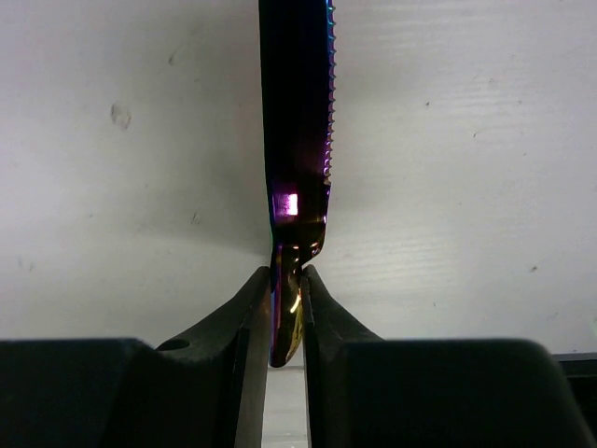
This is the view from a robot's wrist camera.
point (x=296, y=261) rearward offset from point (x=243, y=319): 4.3 centimeters.
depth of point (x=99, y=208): 14.2 centimeters.
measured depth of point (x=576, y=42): 10.6 centimeters.
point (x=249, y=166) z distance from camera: 13.1 centimeters.
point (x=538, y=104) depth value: 11.8 centimeters.
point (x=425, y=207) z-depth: 14.5 centimeters.
